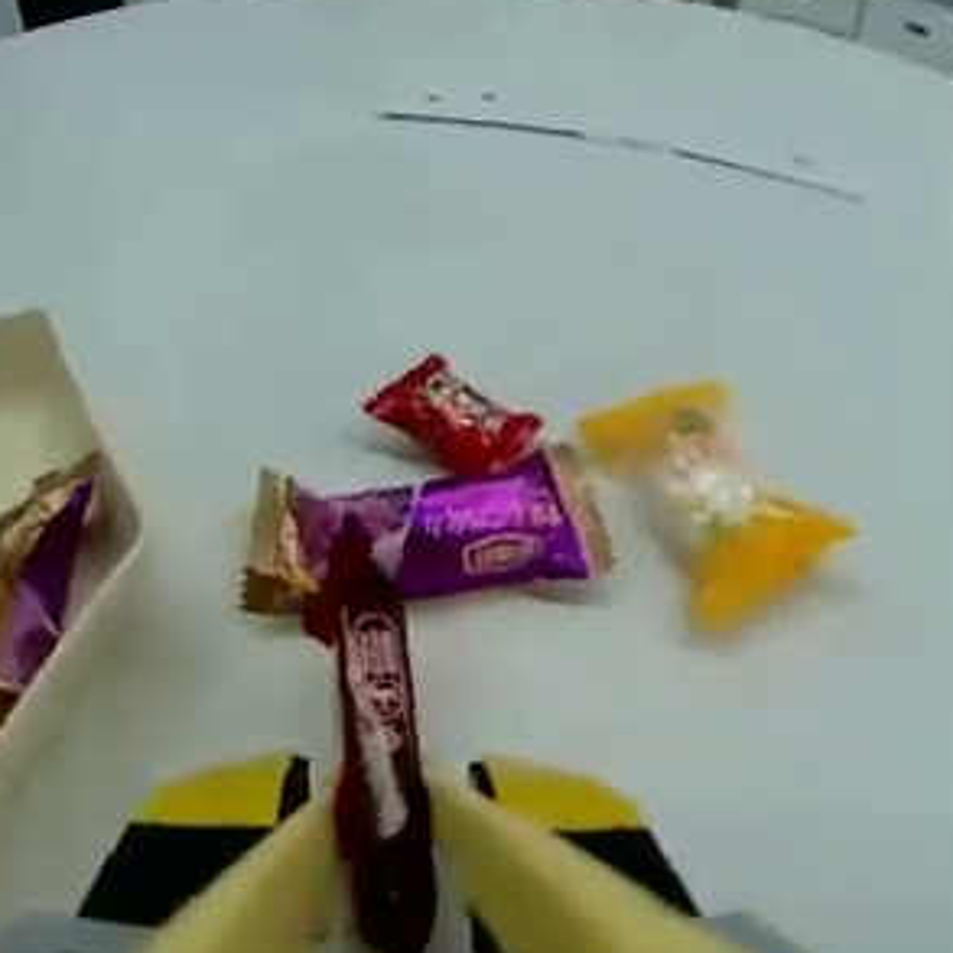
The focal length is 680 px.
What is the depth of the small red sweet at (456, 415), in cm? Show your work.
Physical size ≈ 2.2 cm
Edges: (431, 457), (474, 388)
Size in pixels = √((474 − 431)² + (457 − 388)²) = 81 px
Depth = focal length × physical size / size in pixels = 680 × 2.2 / 81 = 18.5 cm
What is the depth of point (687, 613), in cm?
15.0
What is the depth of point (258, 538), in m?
0.158
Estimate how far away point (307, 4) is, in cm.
67.8
